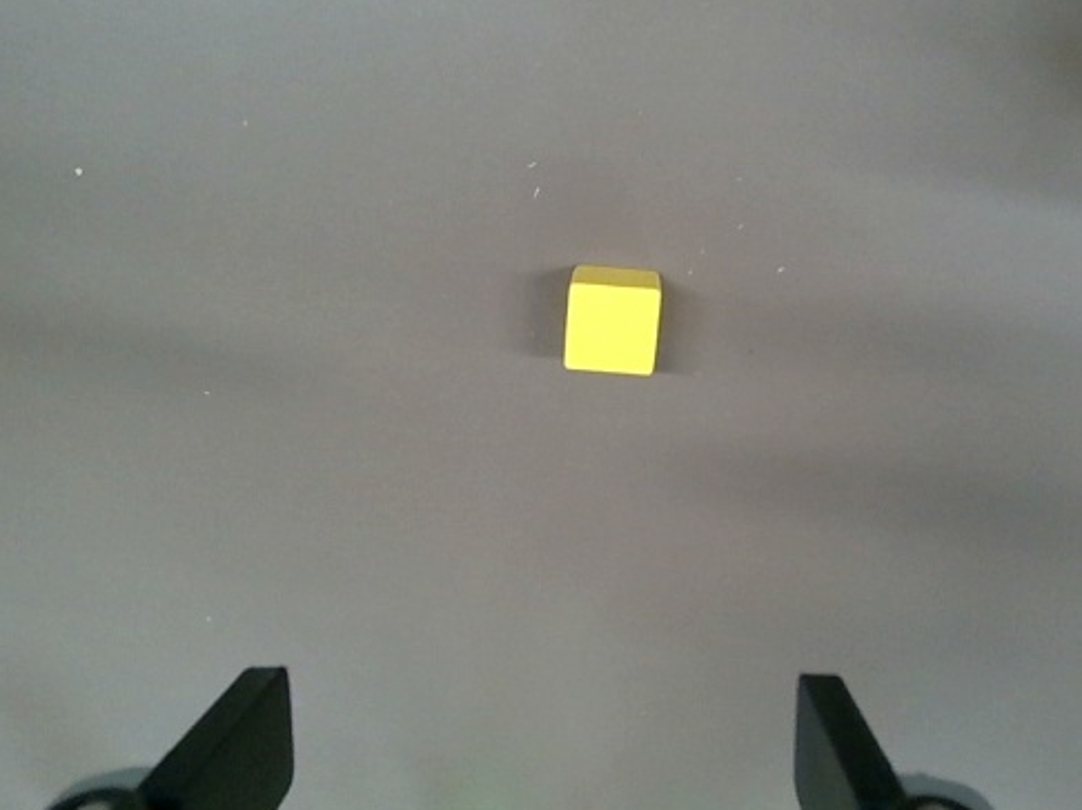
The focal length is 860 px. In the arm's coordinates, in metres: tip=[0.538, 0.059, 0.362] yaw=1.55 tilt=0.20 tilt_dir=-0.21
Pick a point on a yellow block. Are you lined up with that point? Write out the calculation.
Yellow block: at (615, 301)
Where the gripper would land: (604, 313)
Error right in the image ≈ 0.006 m
Error up in the image ≈ 0.007 m
Image right, in the arm's axes = (cos(yaw), sin(yaw)) = (cos(1.55), sin(1.55)) = (0.021, 1.000)
Image up, in the arm's axes = (-sin(yaw), cos(yaw)) = (-1.000, 0.021)
Move = error right × image right + error up × image up = 0.006 × (0.021, 1.000) + 0.007 × (-1.000, 0.021) = (-0.007, 0.006) m
Goal = tip + move = (0.538, 0.059) + (-0.007, 0.006) = (0.531, 0.065) m
Length of the move = √((-0.007)² + 0.006²) = 0.009 m
Lined up (within 0.02 m)? 0.009 < 0.02, so yes
